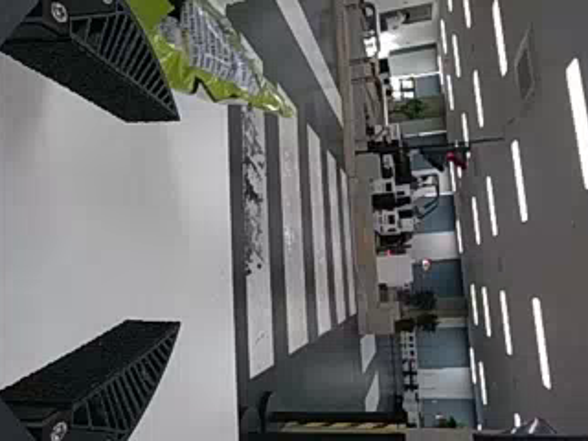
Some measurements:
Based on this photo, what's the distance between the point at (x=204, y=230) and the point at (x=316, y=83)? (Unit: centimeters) 475.5 centimeters or so.
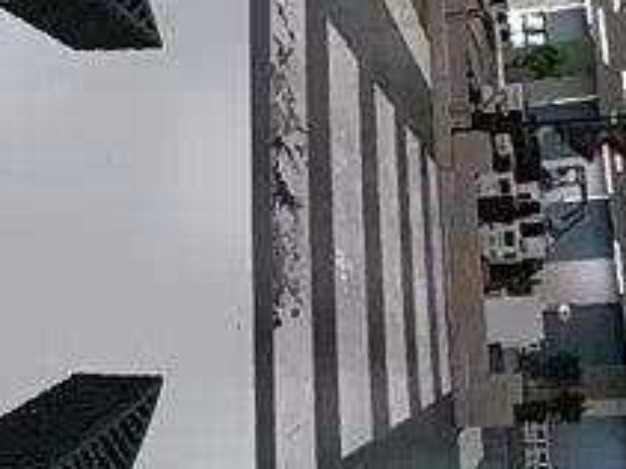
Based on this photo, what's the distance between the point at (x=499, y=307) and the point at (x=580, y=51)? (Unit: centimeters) 653.6 centimeters or so.
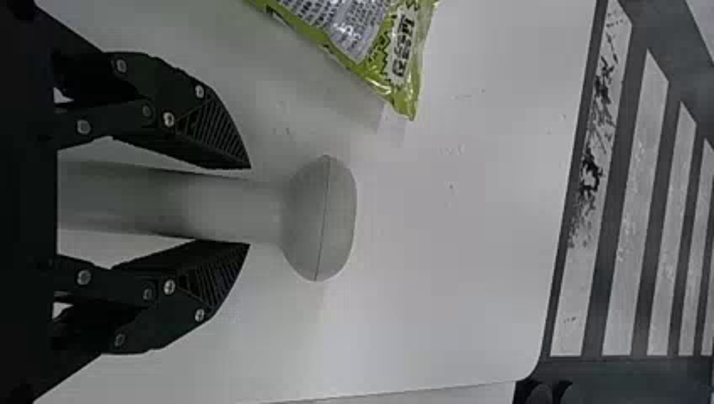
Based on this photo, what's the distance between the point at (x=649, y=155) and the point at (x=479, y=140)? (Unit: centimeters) 327.0 centimeters or so.
